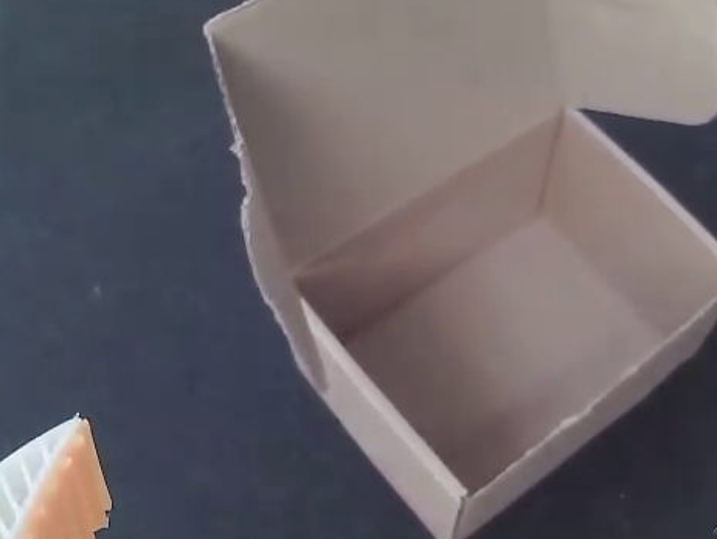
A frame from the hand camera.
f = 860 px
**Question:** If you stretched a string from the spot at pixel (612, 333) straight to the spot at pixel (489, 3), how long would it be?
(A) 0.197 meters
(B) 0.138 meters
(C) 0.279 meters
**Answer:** (A) 0.197 meters

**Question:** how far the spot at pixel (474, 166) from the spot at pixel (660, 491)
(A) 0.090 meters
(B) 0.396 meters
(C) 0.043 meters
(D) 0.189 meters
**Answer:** (D) 0.189 meters

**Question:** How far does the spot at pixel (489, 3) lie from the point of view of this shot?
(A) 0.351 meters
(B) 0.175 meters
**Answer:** (A) 0.351 meters

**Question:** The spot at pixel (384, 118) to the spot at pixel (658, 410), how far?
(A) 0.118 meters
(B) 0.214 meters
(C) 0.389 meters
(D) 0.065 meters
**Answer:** (B) 0.214 meters

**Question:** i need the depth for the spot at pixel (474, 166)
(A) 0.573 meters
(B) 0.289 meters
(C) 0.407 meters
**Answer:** (C) 0.407 meters

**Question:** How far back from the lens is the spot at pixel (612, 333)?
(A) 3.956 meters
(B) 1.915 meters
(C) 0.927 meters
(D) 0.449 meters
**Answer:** (D) 0.449 meters

